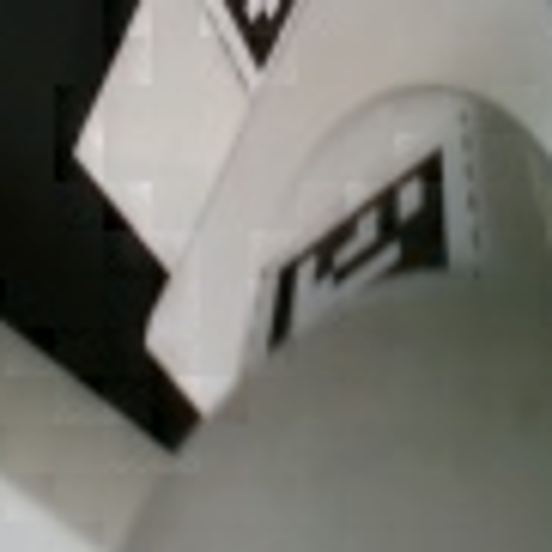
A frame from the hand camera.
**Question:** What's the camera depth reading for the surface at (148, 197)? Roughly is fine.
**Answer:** 7 inches

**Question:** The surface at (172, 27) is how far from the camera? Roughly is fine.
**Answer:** 7 inches

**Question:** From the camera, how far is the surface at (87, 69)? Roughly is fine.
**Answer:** 7 inches

